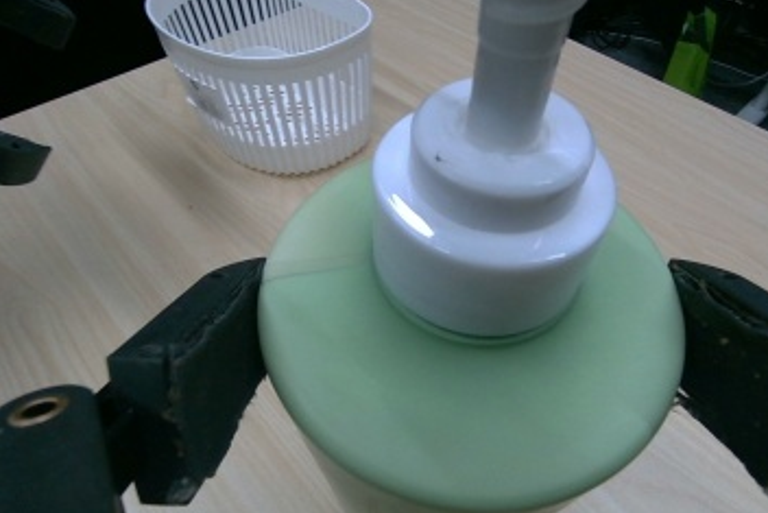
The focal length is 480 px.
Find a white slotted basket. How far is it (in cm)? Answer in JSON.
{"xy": [269, 101], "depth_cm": 30.1}
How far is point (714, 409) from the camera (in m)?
0.078
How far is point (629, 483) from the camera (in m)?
0.238
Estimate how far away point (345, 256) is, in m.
0.085
